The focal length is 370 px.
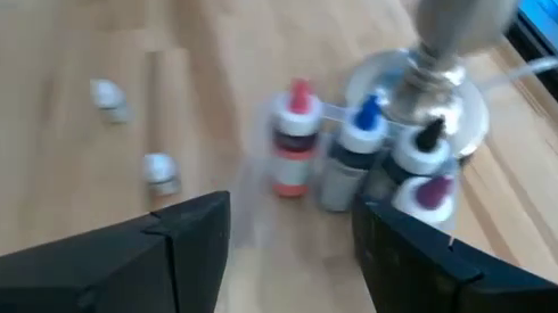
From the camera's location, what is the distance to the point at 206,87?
1.195ft

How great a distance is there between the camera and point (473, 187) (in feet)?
1.045

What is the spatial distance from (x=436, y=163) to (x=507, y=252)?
0.420 feet

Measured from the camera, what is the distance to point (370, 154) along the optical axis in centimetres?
23.5

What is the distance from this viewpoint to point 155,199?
0.977 ft

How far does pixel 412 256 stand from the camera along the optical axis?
0.241 ft

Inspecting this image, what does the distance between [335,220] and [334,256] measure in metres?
0.029

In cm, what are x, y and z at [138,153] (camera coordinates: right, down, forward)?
(-12.5, -0.3, 32.0)

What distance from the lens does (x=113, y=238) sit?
0.063m

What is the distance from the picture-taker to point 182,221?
3.07 inches

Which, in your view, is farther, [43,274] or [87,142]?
[87,142]

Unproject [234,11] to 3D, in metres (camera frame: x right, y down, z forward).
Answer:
(-0.053, -0.170, 0.426)

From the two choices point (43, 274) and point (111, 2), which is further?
point (111, 2)

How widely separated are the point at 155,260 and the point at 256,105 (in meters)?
0.302

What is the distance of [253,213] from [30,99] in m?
0.250

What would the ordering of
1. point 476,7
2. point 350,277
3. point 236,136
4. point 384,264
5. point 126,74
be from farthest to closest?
point 126,74 → point 236,136 → point 350,277 → point 476,7 → point 384,264

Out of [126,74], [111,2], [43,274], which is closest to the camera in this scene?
[43,274]

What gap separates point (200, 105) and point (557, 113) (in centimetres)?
34.3

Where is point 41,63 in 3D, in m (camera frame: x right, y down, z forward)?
(-0.250, -0.098, 0.370)

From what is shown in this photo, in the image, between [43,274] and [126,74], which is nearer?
[43,274]

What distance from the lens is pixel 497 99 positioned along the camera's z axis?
0.372m

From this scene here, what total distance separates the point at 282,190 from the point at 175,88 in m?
0.157

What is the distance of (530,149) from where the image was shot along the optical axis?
342mm
